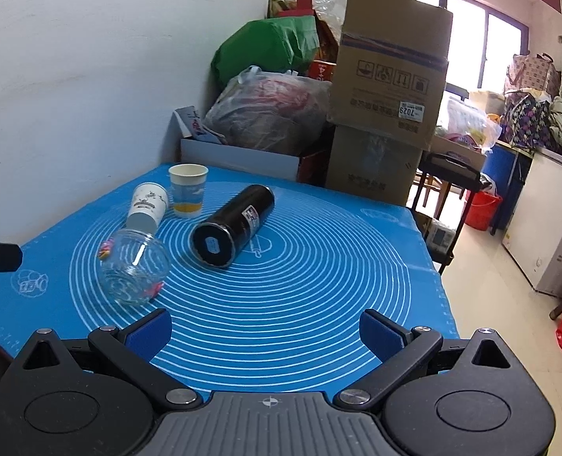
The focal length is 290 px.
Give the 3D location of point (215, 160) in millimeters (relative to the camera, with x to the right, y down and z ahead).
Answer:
(-179, -187, 774)

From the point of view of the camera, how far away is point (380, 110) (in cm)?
60.1

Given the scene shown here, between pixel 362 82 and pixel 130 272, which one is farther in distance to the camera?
pixel 362 82

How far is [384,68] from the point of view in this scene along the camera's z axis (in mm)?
554

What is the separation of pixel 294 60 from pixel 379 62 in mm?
402

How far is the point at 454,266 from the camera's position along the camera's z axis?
140.9 centimetres

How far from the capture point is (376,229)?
22.48 inches

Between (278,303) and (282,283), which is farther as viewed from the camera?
(282,283)

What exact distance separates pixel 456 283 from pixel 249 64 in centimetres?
132.5

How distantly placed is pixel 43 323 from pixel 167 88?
2.161 ft

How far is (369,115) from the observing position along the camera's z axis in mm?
616

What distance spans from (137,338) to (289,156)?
67.4cm

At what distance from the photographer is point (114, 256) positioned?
0.269 metres

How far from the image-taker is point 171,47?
24.79 inches

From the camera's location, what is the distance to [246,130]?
2.518ft

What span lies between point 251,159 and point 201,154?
0.499 ft

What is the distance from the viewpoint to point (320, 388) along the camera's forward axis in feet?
0.794

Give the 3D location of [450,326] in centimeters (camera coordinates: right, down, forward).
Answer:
(23.1, 13.1, 33.3)

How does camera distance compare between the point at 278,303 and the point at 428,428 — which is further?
the point at 278,303

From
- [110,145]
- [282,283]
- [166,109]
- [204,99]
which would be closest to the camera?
[282,283]

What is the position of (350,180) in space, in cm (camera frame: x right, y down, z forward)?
(18.9, -12.9, 77.5)

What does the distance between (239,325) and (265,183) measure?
461mm

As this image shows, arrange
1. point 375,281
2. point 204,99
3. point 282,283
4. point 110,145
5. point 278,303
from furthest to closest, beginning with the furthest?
1. point 204,99
2. point 110,145
3. point 375,281
4. point 282,283
5. point 278,303
